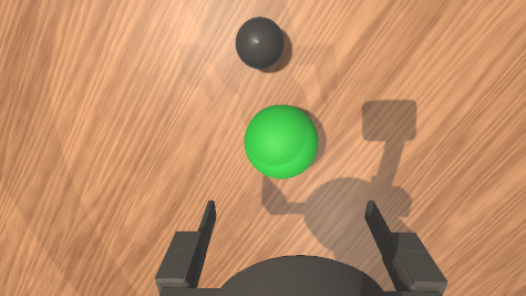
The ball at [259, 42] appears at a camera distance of 20.0cm.
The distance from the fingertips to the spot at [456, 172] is 19.7cm.
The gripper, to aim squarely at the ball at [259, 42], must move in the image up.
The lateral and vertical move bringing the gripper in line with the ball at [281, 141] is 0.5cm left and 3.2cm up.
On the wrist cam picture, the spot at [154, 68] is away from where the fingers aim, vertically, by 7.3cm up.
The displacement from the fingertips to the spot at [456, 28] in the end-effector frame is 14.9cm right, 11.1cm up and 11.0cm forward.
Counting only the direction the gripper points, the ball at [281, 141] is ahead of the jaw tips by 3.9cm.
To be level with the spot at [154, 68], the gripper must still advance 11.8cm.
